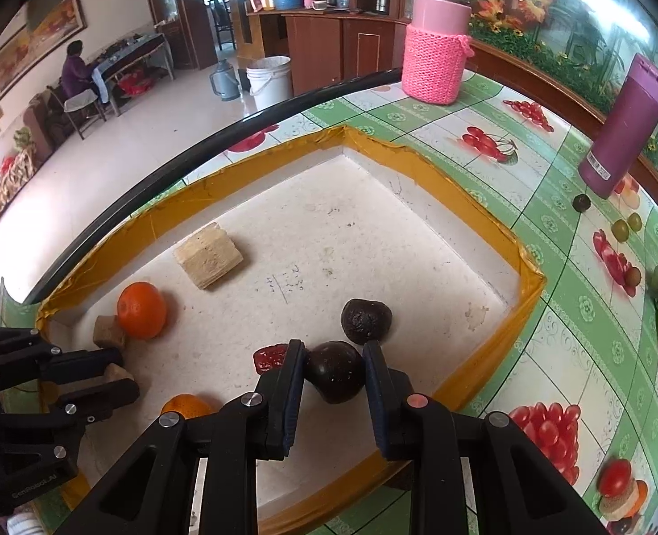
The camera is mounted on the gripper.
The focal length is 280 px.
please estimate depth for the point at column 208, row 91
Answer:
~2016 mm
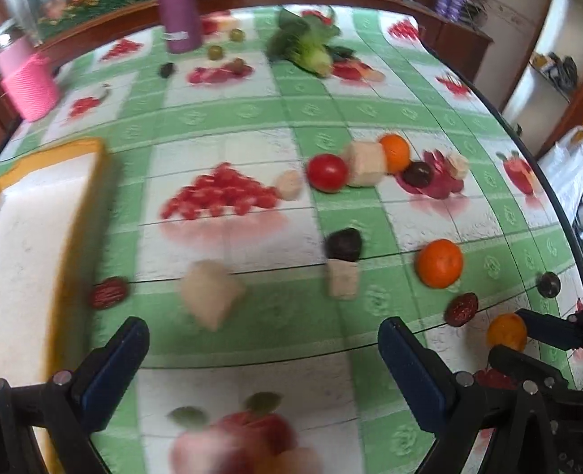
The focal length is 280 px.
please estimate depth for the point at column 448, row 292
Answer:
~183 mm
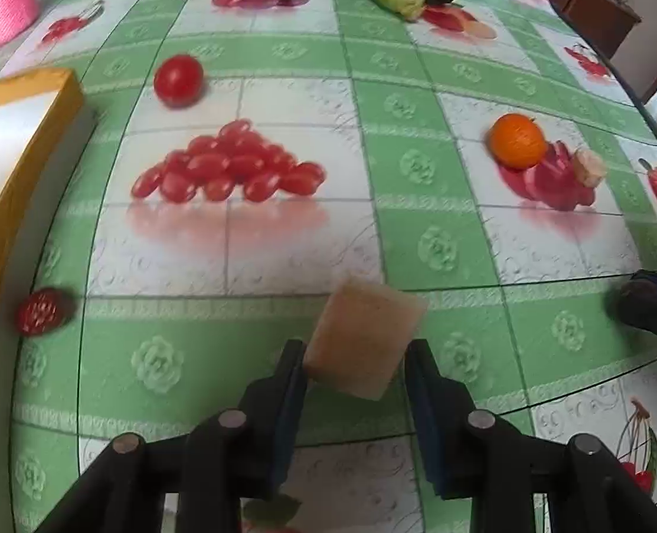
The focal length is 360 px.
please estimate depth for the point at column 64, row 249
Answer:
~141 mm
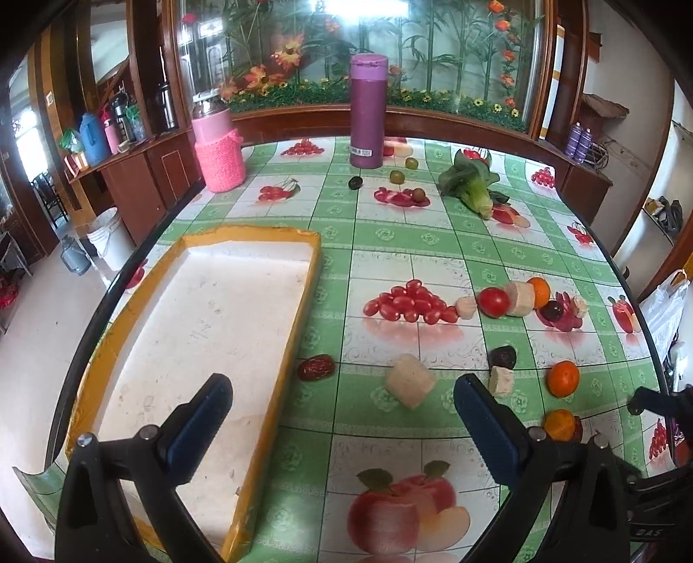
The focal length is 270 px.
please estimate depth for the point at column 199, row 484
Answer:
~142 mm
